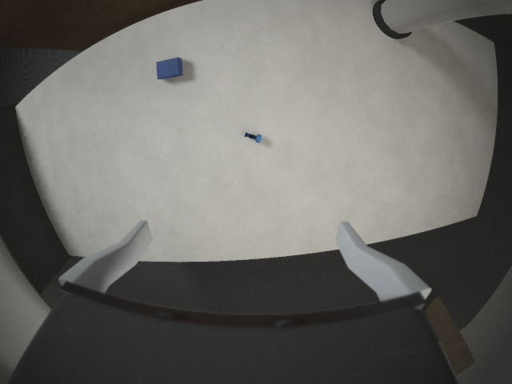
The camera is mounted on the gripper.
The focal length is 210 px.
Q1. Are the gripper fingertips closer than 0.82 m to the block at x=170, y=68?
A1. yes

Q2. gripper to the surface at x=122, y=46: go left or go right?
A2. From what I can see, left.

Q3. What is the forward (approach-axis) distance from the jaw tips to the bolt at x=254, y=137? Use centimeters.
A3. 28.1 cm forward.

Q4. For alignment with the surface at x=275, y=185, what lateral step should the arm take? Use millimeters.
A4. Estimate: 43 mm right.

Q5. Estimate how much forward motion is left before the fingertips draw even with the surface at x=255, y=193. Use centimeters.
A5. That'd be 29.4 cm.

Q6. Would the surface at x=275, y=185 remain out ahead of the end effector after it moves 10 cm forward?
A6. yes

